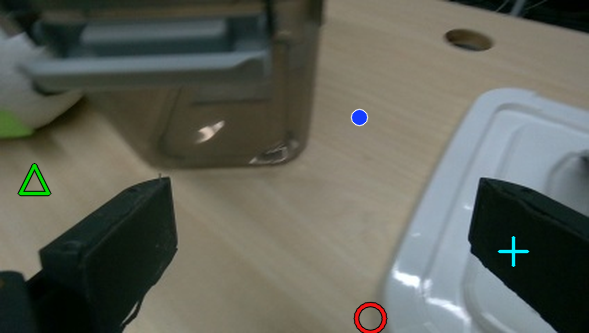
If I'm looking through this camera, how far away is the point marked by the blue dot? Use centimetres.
24.8 cm.
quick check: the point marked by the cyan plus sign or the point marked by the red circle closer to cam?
The point marked by the cyan plus sign.
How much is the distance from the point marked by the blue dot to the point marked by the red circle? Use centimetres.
15.2 cm.
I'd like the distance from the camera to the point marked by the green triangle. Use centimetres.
21.4 cm.
